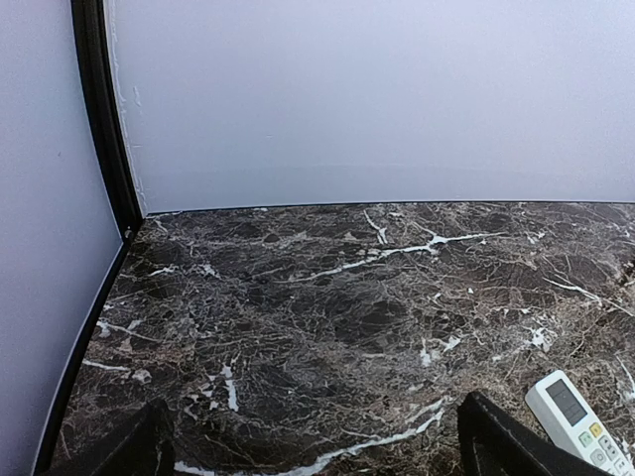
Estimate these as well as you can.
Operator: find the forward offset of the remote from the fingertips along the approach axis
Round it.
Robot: approximately 4 centimetres
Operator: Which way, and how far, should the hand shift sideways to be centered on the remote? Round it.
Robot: right: 18 centimetres
